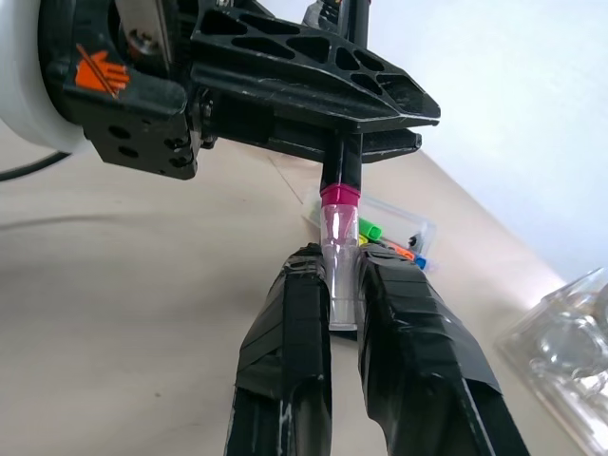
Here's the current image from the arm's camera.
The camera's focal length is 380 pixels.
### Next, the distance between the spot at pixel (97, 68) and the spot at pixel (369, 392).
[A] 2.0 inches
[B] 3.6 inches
B

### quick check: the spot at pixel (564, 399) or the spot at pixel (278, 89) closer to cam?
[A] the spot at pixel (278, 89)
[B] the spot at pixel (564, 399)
A

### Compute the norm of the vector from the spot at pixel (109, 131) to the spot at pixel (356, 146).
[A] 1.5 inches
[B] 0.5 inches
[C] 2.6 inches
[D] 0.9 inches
C

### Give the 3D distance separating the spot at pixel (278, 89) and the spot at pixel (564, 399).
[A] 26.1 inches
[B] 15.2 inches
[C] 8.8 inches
B

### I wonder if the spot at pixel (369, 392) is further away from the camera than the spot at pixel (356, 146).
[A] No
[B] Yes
A

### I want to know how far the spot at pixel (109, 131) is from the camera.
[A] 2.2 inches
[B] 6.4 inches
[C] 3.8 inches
C

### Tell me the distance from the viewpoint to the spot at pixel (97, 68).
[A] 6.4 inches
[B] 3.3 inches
B

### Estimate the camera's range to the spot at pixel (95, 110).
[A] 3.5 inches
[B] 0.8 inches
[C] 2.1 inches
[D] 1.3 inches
A

